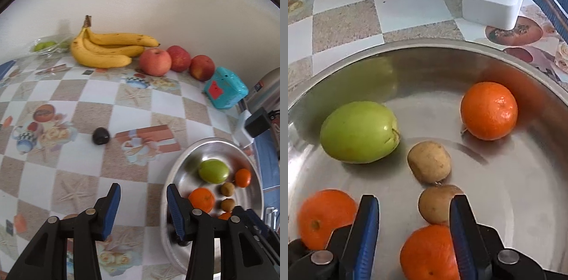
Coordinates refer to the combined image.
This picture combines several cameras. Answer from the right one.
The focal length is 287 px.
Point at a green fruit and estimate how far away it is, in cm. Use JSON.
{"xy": [359, 139], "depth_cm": 16.7}
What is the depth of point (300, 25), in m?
0.270
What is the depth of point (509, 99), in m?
0.167
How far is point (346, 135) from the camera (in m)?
0.169
